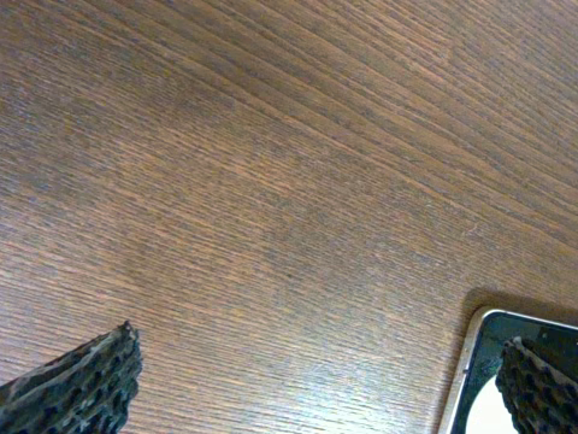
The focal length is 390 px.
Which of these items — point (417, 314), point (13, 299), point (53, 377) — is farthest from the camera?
point (417, 314)

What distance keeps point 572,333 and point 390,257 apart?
0.318ft

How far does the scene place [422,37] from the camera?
15.3cm

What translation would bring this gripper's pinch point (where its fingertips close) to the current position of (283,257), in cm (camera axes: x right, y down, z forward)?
(-1.0, -1.9, 5.4)

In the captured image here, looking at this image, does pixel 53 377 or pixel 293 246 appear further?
pixel 293 246

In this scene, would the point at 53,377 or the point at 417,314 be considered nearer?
the point at 53,377

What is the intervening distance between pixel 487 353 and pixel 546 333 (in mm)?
32

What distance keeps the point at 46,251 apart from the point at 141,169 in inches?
1.57

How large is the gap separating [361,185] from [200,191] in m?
0.061

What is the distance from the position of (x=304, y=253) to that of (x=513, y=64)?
0.403 feet

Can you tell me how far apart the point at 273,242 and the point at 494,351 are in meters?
0.107

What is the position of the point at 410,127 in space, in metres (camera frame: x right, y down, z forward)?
(0.049, -0.036, 0.154)

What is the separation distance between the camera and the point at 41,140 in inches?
5.22

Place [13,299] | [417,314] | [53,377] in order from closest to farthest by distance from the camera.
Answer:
1. [53,377]
2. [13,299]
3. [417,314]

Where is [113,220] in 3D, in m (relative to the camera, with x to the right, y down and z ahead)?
(-0.058, 0.001, 0.138)

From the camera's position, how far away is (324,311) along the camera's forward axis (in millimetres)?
153

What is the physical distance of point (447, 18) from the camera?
0.154 meters

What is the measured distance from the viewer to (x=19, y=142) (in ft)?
0.432

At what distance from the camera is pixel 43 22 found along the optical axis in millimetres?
131

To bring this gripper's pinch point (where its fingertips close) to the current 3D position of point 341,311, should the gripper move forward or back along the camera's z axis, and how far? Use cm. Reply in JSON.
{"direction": "forward", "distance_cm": 5.9}

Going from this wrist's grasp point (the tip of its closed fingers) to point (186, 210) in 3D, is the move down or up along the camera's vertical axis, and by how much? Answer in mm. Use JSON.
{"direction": "up", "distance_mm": 36}

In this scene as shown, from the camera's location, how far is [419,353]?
0.161m

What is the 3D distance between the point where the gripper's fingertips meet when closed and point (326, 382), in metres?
0.069

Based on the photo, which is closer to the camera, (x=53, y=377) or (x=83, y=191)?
(x=53, y=377)

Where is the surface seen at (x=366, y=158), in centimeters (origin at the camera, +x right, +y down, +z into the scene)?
(3.1, -2.3, 15.2)

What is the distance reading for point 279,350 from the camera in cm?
15.1

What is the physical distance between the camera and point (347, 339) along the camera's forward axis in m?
0.155
